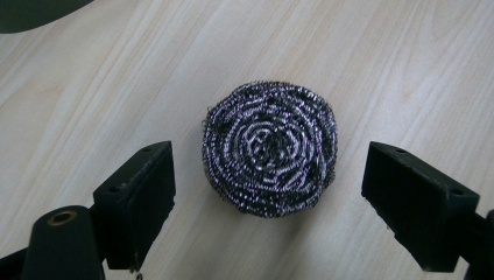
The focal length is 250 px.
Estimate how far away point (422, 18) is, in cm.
14.7
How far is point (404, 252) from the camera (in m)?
0.129
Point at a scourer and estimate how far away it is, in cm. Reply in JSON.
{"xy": [269, 146], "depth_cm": 9.7}
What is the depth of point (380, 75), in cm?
14.2
